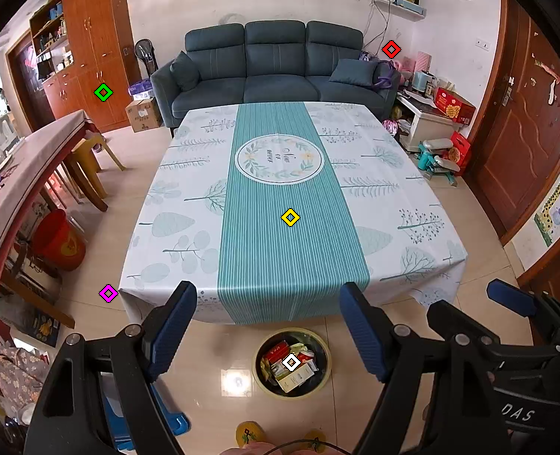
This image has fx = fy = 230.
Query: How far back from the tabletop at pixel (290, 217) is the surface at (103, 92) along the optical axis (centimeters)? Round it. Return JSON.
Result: {"answer_cm": 133}
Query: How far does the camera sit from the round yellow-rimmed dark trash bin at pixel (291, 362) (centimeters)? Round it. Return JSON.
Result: {"answer_cm": 74}
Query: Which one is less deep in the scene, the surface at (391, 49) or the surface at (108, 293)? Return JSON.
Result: {"answer": "surface at (108, 293)"}
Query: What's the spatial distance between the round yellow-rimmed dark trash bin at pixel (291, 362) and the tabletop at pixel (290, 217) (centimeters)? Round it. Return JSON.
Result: {"answer_cm": 60}
